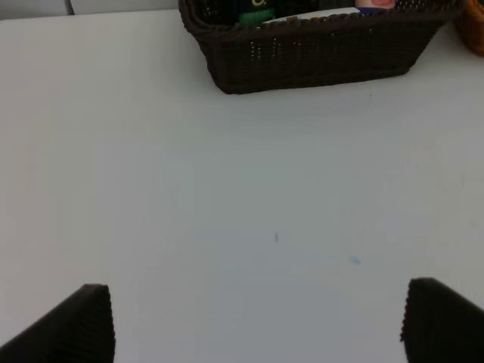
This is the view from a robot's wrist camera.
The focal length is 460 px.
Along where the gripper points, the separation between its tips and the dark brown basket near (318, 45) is 40.0 cm.
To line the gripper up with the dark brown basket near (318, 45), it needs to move 7.4 cm to the right.
